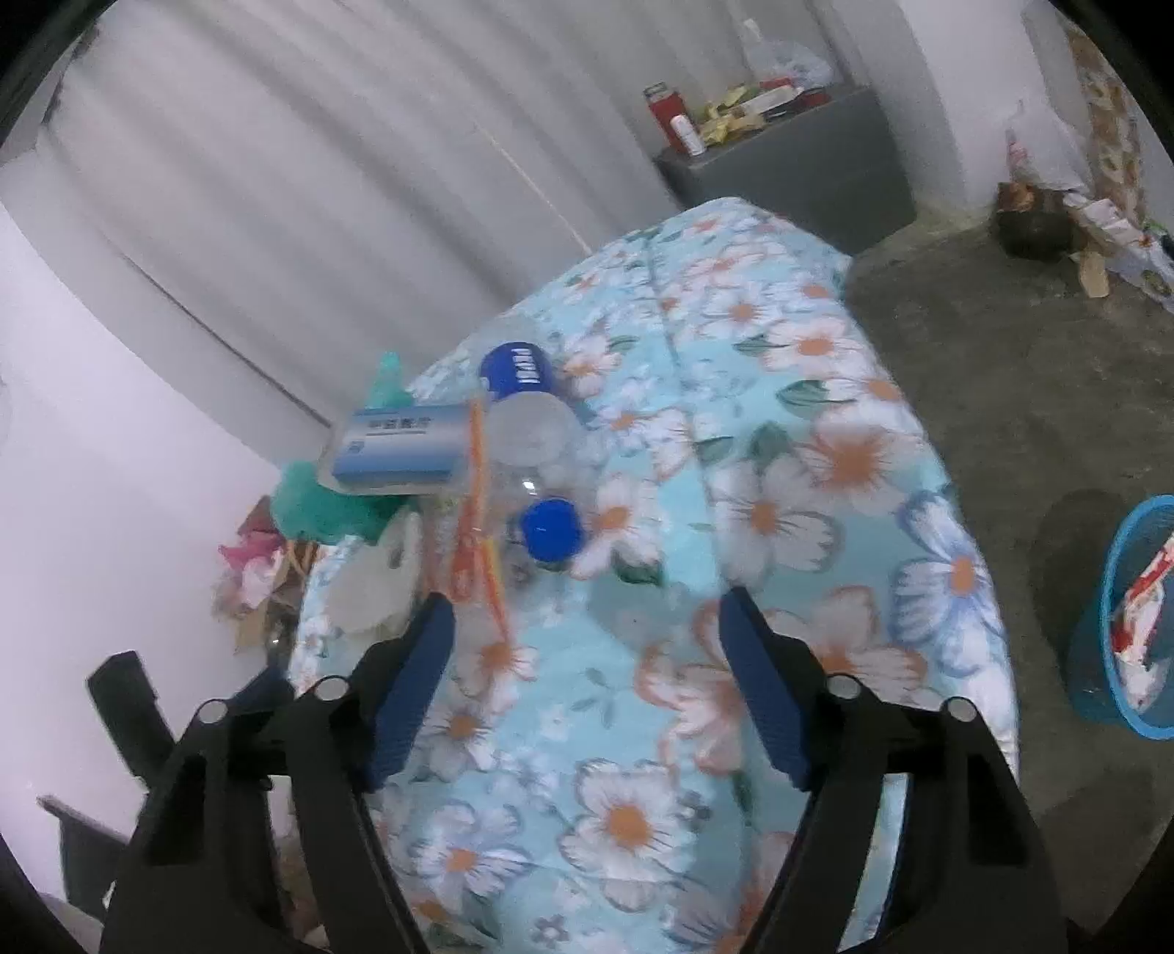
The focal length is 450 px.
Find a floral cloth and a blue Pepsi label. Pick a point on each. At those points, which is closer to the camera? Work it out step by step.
Floral cloth: pixel (588, 793), depth: about 16.2 cm
Blue Pepsi label: pixel (515, 365), depth: about 29.5 cm
Depths: 16.2 < 29.5
Answer: floral cloth
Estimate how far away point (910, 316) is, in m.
0.715
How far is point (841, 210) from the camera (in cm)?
79.6
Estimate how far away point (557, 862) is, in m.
0.142
